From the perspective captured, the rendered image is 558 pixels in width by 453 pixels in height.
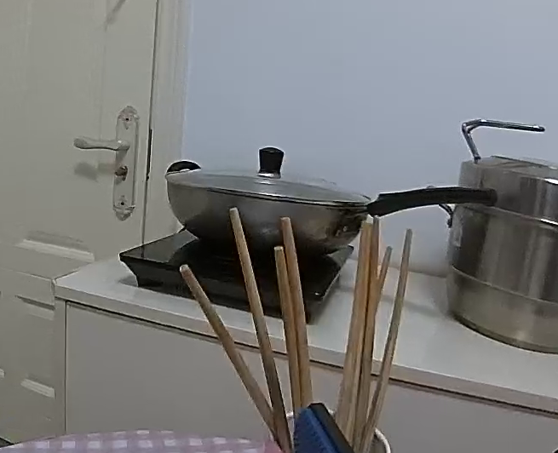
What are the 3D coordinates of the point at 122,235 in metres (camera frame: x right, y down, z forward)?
(-0.357, 0.018, 1.167)

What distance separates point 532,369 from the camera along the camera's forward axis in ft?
1.929

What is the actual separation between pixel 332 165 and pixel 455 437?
2.007 feet

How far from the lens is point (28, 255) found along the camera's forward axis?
124.7 centimetres

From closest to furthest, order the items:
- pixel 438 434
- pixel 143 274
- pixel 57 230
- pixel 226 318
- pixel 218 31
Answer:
pixel 438 434 → pixel 226 318 → pixel 143 274 → pixel 218 31 → pixel 57 230

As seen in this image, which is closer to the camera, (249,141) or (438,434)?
(438,434)

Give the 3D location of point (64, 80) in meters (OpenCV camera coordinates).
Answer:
(-0.493, -0.361, 1.150)

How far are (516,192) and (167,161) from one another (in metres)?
0.725

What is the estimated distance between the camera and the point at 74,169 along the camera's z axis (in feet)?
3.863

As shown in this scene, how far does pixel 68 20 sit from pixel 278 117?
56.6 cm

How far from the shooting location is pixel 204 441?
462 millimetres

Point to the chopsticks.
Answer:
[258,314]

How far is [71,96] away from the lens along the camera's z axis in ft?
3.773

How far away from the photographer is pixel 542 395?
0.516 meters

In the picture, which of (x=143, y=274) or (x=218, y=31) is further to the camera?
(x=218, y=31)

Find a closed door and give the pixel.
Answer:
(46, 93)

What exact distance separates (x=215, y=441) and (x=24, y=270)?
1.003 metres

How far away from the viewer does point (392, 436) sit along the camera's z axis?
0.562 metres

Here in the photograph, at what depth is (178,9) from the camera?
3.451 feet
